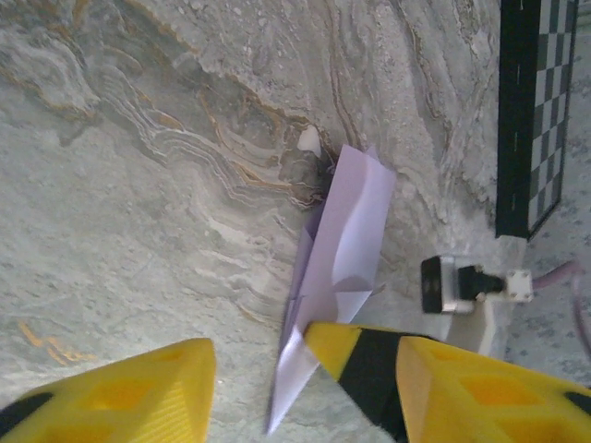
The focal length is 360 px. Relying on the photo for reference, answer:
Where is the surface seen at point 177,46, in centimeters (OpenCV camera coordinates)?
(-5.5, -7.9, 16.2)

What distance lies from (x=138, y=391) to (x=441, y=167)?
0.353m

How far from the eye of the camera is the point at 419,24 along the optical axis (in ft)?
0.985

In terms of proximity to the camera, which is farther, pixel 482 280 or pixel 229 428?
pixel 482 280

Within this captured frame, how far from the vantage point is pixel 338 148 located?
0.816 feet

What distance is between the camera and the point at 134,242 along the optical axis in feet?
0.525

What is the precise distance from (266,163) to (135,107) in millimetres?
76

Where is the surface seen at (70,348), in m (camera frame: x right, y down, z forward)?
(-0.094, 0.052, 0.147)

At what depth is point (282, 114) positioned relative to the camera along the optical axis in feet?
0.689

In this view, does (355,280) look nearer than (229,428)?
No

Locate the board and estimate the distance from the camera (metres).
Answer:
(540, 111), 0.448 metres

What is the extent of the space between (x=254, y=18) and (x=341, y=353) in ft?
0.646

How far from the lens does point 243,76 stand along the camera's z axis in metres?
0.188

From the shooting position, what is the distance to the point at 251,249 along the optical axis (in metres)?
0.207

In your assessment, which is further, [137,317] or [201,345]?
[137,317]

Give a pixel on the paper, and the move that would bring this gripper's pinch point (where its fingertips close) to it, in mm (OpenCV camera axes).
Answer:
(349,231), offset (34, -29, 165)

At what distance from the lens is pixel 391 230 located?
12.30 inches

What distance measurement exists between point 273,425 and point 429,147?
26.9 cm

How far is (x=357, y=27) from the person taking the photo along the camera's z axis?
0.807 ft
